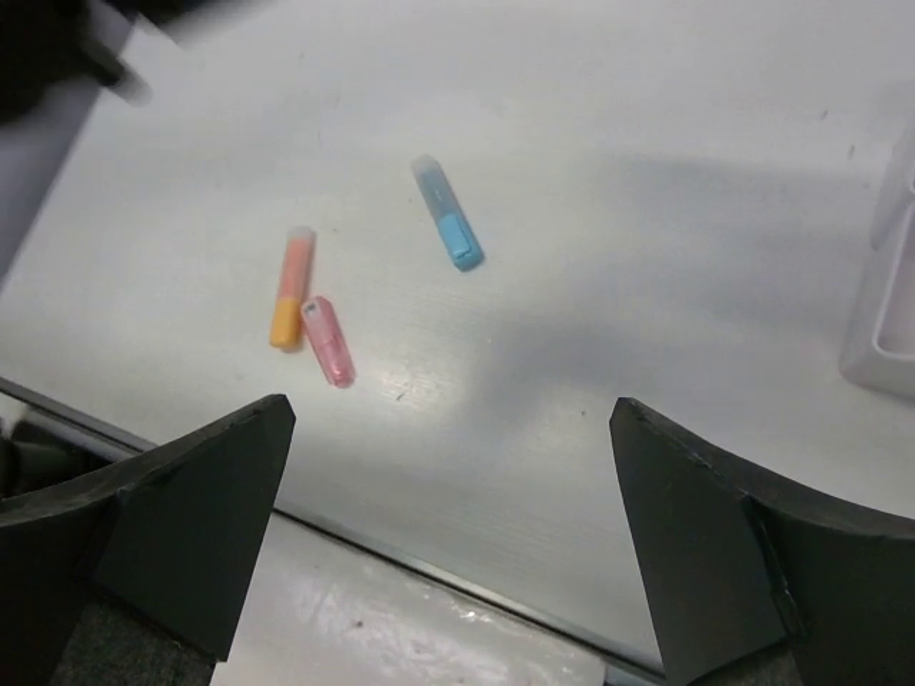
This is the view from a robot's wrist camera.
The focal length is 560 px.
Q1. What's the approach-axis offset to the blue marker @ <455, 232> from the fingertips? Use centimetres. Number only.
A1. 28.3

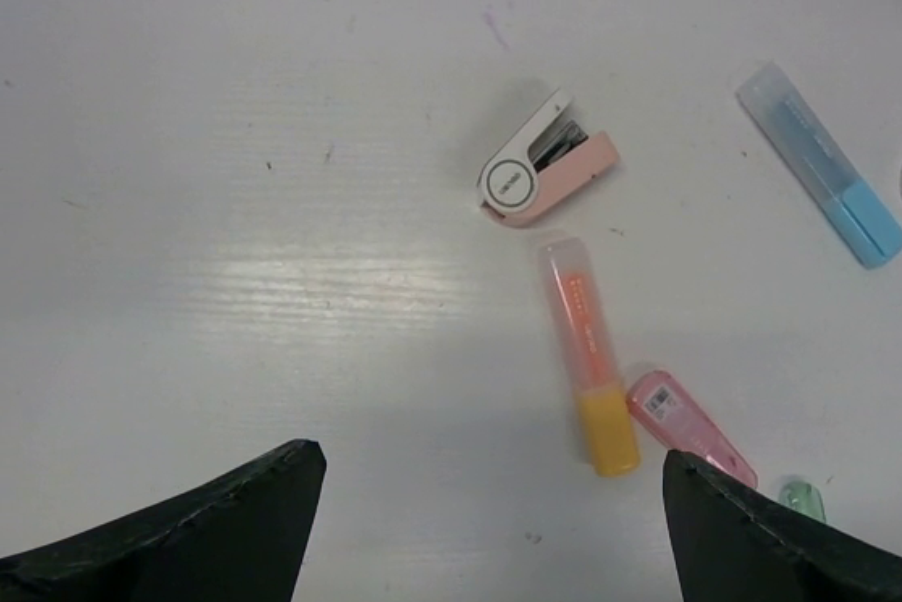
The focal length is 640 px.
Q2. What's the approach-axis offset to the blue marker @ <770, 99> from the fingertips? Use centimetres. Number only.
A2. 22.6

